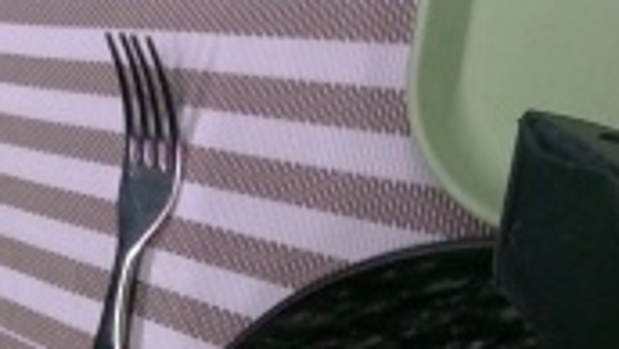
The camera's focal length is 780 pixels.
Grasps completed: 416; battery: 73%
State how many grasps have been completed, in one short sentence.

416 grasps have been completed.

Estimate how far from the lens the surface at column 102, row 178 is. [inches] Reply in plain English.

It's roughly 10.1 inches from the lens.

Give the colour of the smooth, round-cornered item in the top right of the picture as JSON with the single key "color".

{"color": "green"}

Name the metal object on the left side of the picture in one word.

Fork

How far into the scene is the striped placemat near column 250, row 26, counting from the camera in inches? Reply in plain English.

Roughly 8.9 inches from the viewpoint.

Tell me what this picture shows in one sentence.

A metal fork lies on a striped brown and white surface beside a dark round plate and a light green tray, with a dark block-shaped part at the right edge.

